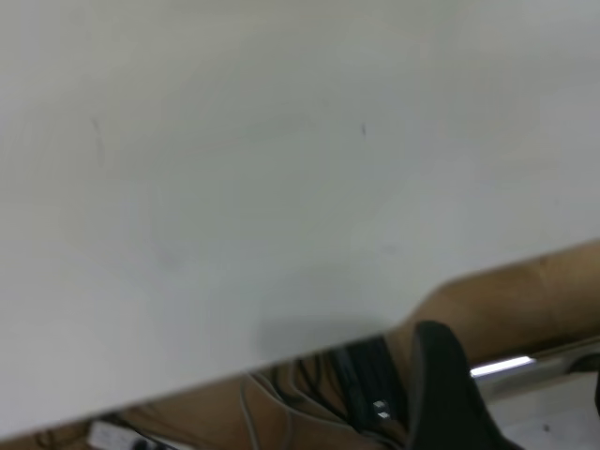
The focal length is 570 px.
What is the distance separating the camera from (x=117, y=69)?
0.481 m

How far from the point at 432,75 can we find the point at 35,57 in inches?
13.00

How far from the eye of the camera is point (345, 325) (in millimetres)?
447

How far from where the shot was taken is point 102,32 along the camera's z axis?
1.592 ft

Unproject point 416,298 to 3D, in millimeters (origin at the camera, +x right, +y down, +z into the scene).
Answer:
(85, 52, 445)

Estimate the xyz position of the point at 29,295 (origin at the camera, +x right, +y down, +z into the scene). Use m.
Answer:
(-0.223, 0.052, 0.467)

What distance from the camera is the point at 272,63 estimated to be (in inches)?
18.59

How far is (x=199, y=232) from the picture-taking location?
0.462 meters

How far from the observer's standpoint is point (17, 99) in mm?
485

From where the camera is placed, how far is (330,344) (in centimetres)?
44.8

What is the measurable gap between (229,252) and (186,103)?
0.129 m

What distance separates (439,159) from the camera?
17.88 inches

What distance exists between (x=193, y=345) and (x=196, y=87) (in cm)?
21.0

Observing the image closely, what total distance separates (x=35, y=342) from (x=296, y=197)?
0.785ft

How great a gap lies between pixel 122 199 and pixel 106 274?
62 millimetres

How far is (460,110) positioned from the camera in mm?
457

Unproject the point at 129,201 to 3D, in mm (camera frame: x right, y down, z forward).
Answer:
(-144, -25, 469)

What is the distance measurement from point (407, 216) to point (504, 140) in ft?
0.316
